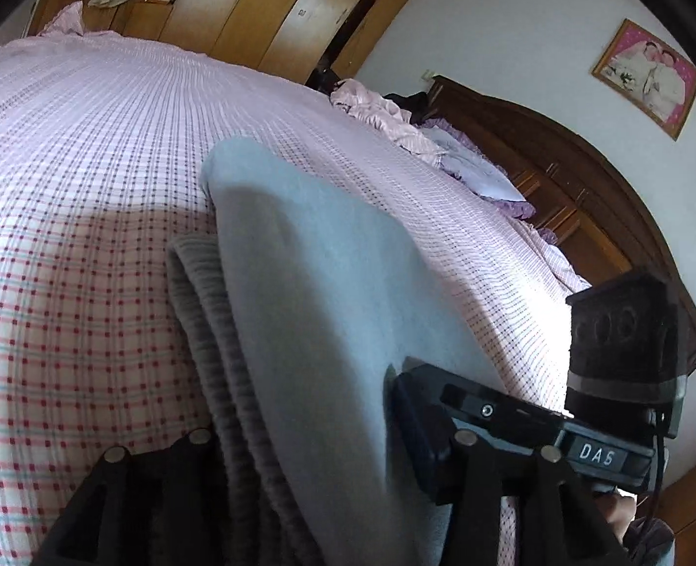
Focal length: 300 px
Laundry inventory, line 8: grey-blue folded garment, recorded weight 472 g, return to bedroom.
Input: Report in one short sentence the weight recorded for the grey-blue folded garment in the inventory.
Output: The recorded weight is 472 g.
Input: Which sits closer to the camera, point (463, 439) or point (206, 295), in this frame?
Output: point (463, 439)
Input: So how far is point (206, 295) from the headboard located at (562, 163)?
Output: 59.3 inches
Input: Point (194, 313) vs point (171, 171): is the first one nearer the camera?
Output: yes
Input: How far does the headboard located at (562, 163) lie from the point of view of this shot?
Output: 40.5 inches
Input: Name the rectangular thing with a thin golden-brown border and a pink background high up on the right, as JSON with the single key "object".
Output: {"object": "framed picture"}
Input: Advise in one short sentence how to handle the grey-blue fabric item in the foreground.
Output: Hold its layers together gently and move it slowly so that it stays folded.
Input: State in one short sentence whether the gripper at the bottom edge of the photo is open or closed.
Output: The gripper is open, with its two black fingers spread apart.
